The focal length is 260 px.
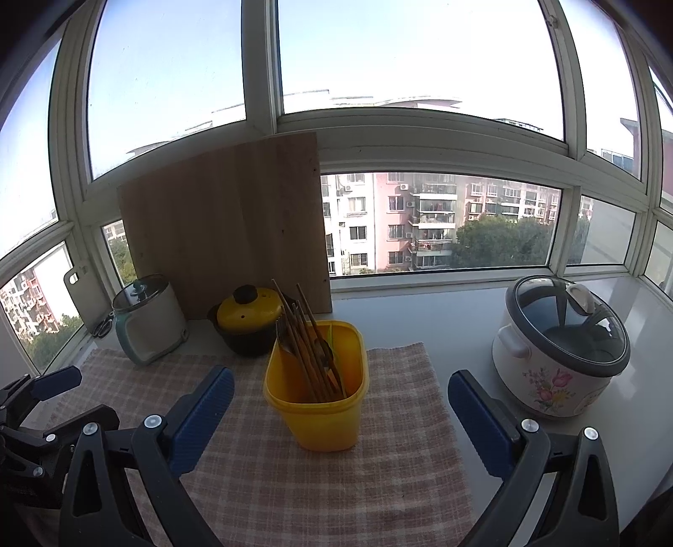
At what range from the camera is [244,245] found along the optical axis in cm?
54.5

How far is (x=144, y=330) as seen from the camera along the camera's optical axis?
45.0 cm

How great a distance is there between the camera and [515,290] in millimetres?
373

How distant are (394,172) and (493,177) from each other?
27.8 centimetres

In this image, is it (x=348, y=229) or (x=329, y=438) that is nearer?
(x=329, y=438)

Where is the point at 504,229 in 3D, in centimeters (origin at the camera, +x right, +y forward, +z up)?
(49.0, 64.0, 18.8)

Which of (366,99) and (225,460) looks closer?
(225,460)

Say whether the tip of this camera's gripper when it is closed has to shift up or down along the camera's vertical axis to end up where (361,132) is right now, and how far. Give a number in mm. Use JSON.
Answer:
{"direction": "up", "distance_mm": 364}

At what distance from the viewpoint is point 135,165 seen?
18.18 inches

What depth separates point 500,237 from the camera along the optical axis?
25.67 inches

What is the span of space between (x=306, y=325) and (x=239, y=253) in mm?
298

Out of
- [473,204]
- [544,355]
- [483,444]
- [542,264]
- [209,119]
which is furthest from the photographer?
[542,264]

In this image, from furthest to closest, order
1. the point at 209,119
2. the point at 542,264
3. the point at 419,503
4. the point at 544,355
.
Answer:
1. the point at 542,264
2. the point at 209,119
3. the point at 544,355
4. the point at 419,503

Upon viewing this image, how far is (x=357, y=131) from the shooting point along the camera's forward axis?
1.492 feet

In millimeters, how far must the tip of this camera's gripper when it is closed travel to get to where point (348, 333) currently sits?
227

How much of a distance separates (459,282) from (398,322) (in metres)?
0.253

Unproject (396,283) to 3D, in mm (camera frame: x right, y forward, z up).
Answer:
(154, 683, 25)

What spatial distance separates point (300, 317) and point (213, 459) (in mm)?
268

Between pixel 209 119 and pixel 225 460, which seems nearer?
pixel 225 460

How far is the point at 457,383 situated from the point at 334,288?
1.952ft

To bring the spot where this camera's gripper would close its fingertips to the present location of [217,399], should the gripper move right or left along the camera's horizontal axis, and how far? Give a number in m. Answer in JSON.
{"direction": "left", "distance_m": 0.052}

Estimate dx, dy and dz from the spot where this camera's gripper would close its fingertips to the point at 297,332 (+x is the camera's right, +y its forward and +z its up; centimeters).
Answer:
(-5.8, 22.2, -1.8)

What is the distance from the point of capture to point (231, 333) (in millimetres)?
460

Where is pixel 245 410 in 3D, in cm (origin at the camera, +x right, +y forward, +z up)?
(-15.9, 39.0, -20.0)

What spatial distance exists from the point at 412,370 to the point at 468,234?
0.435 meters

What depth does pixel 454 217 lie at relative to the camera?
0.628 m

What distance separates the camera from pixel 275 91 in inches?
17.28
